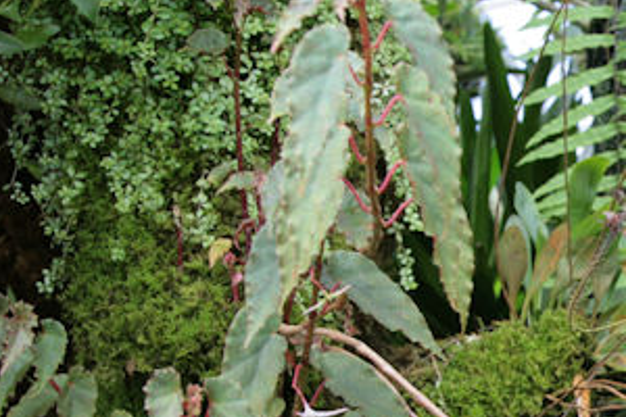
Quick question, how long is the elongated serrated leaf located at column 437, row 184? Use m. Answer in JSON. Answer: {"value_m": 0.115}
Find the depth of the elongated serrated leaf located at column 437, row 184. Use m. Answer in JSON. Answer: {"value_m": 0.636}
